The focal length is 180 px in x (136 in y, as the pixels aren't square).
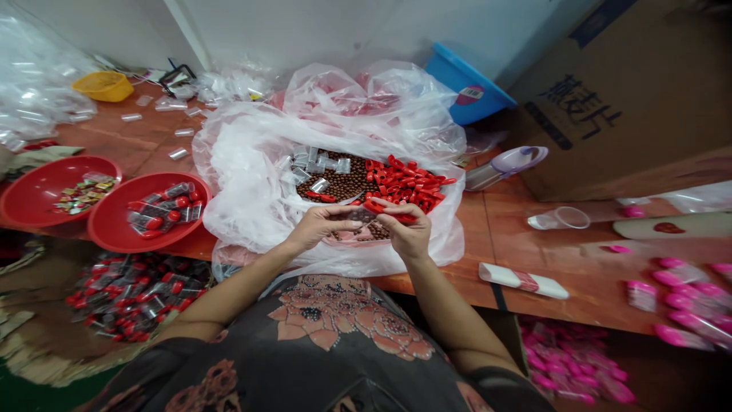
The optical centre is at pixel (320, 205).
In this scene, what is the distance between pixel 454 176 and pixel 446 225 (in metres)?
0.200

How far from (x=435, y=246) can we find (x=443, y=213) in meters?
0.097

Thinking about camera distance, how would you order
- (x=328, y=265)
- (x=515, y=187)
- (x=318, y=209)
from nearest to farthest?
(x=318, y=209) → (x=328, y=265) → (x=515, y=187)

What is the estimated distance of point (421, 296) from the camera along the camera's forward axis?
29.8 cm

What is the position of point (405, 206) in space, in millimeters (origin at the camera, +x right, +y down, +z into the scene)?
(123, 1, 259)

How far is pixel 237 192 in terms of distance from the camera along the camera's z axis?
0.342 meters

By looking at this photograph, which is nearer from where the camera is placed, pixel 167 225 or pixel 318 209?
pixel 318 209

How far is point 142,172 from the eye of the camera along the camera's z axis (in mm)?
547

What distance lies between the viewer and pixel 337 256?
0.358 m

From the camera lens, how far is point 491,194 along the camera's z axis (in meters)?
0.513

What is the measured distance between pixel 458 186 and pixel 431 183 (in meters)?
0.057

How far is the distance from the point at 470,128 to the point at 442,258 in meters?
0.613

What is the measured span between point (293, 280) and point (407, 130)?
52.6cm

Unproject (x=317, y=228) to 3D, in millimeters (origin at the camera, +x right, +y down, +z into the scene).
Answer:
(-5, 42, 259)

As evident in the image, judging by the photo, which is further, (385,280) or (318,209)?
(385,280)

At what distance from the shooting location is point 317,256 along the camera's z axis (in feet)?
1.211

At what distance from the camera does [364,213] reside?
0.285 m

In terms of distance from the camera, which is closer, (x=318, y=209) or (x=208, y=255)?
(x=318, y=209)

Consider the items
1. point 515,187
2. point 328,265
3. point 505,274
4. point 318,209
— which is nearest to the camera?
point 318,209

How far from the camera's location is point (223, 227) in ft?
1.163

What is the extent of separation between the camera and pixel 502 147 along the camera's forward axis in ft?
1.853

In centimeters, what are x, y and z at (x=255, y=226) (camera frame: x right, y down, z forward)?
(-13.0, 5.4, 35.9)

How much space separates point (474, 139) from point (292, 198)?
0.658 meters
